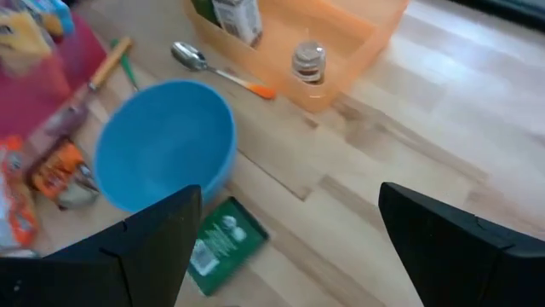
Coming at the spice jar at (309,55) from the side opposite the ramen noodle packet at (18,213): is that the right or left in the camera image? Right.
If the photo were cut along a vertical line running between the ramen noodle packet at (18,213) and the spice jar, which piece would hold the spice jar, the right or left one? Right.
Which of the ramen noodle packet at (18,213) or the spice jar leaves more empty space between itself and the bottom of the image? The spice jar.
